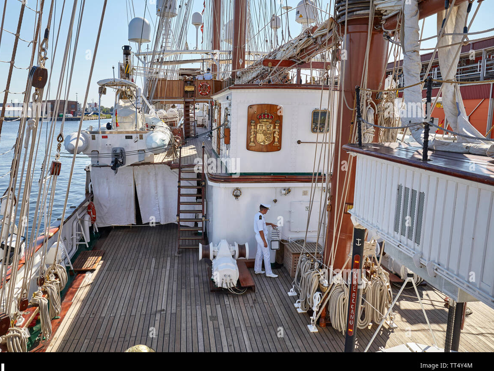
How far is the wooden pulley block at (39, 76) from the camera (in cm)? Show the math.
Edges: (39, 66), (39, 88)
Physical size ≈ 24.7 cm
Size in pixels = 88 - 66 = 22 px
Focal length ≈ 360 px
Depth = focal length * physical size / size in pixels = 360 * 24.7 / 22 = 404.2 cm
